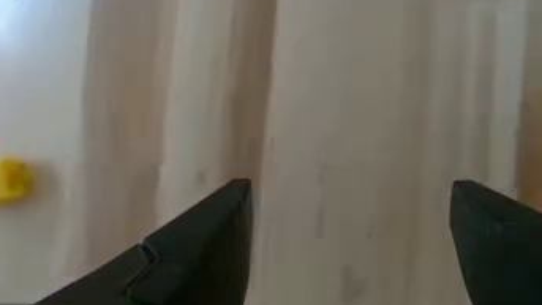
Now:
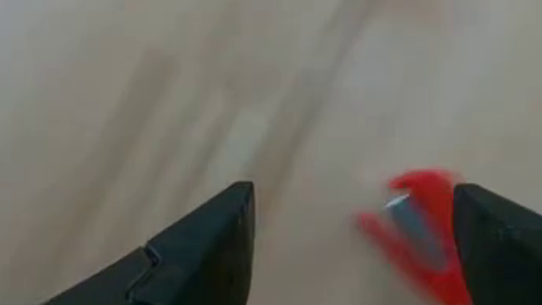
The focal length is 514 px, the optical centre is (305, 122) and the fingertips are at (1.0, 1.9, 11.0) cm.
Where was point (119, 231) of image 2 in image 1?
[447, 152]
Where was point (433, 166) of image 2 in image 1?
out of view
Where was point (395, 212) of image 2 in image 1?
out of view
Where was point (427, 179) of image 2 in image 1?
out of view
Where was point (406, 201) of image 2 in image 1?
out of view
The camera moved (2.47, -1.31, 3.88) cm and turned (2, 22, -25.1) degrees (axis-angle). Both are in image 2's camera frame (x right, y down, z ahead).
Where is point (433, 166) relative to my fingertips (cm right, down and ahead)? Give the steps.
Same point in image 1: out of view, so can't triangulate
Depth by eye: about 14.7 cm
Right of the camera = (x - centre x) * depth / focal length = (433 - 305) * 14.7 / 514 = 3.7 cm
Down from the camera = (y - centre y) * depth / focal length = (166 - 122) * 14.7 / 514 = 1.3 cm
Offset = (right, down, depth) - fingertips = (3.7, 1.3, 14.7) - (1.0, 1.9, 11.0) = (2.7, -0.6, 3.7) cm
Between the fingers? no
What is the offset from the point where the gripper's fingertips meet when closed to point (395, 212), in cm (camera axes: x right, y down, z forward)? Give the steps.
Same point in image 1: out of view, so can't triangulate
Depth by eye: about 13.2 cm
Right of the camera = (x - centre x) * depth / focal length = (395 - 305) * 13.2 / 514 = 2.3 cm
Down from the camera = (y - centre y) * depth / focal length = (212 - 122) * 13.2 / 514 = 2.3 cm
Offset = (right, down, depth) - fingertips = (2.3, 2.3, 13.2) - (1.0, 1.9, 11.0) = (1.3, 0.4, 2.2) cm
Between the fingers? no
